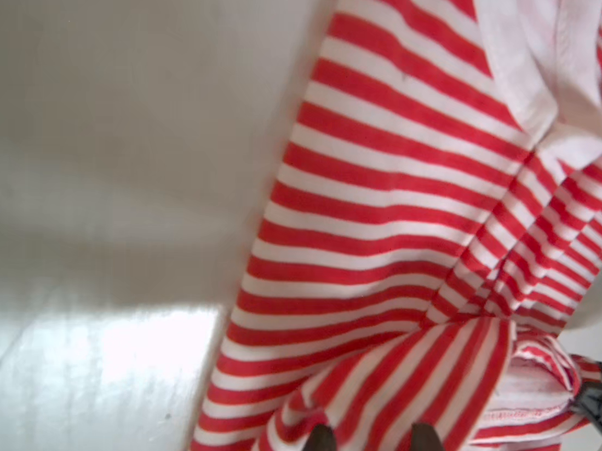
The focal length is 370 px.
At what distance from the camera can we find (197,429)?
11.8cm

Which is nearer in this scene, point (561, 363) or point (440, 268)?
point (440, 268)

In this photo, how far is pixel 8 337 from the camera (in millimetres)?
88

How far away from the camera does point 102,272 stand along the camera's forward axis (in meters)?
0.090

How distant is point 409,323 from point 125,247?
0.316 feet

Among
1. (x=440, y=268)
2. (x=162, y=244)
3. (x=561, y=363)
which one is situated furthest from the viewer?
(x=561, y=363)

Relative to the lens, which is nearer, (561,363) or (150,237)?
(150,237)

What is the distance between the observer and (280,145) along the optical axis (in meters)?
0.094

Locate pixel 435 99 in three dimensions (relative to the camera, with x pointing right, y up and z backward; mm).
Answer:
(37, 32, -96)

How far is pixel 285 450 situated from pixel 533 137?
4.72 inches

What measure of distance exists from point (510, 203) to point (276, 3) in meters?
0.097

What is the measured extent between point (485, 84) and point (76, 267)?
109mm

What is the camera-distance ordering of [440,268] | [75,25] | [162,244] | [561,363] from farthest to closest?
[561,363], [440,268], [162,244], [75,25]

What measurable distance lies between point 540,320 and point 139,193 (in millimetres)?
198

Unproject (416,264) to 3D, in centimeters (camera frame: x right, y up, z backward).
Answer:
(4.1, -1.3, -12.3)

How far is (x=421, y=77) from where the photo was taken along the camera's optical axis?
0.091 m

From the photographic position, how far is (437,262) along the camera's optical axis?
0.128m

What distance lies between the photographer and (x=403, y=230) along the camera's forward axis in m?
0.112

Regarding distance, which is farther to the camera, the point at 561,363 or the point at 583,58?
the point at 561,363

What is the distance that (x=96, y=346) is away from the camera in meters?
0.096

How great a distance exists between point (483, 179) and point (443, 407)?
0.227 ft

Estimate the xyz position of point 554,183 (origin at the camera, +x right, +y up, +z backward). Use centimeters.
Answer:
(9.2, 1.5, -11.8)

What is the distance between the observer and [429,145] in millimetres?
102
